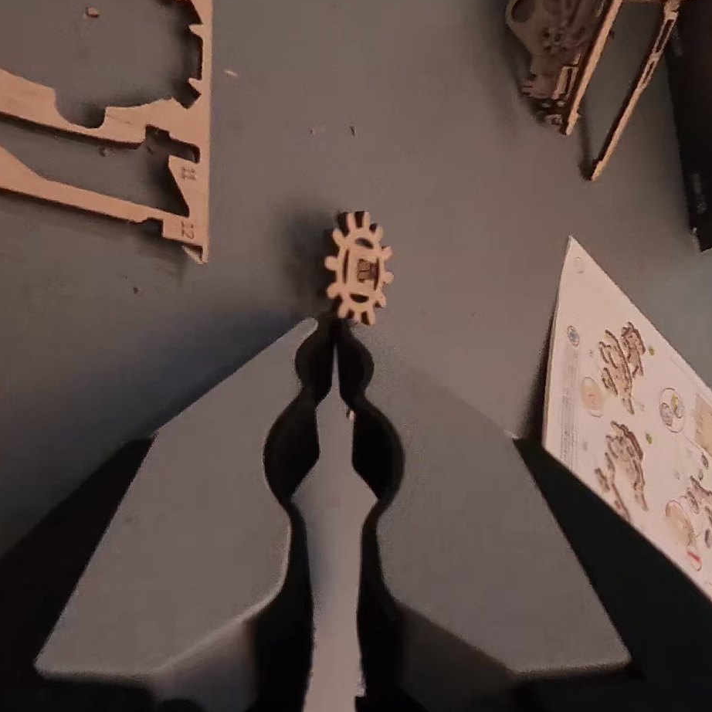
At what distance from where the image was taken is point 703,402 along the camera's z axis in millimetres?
293

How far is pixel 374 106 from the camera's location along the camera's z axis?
191mm

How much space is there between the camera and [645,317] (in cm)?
27.5

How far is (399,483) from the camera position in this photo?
0.087 metres

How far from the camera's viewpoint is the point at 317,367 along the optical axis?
124 millimetres

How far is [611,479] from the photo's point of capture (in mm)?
216

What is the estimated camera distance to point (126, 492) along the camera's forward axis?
85 millimetres
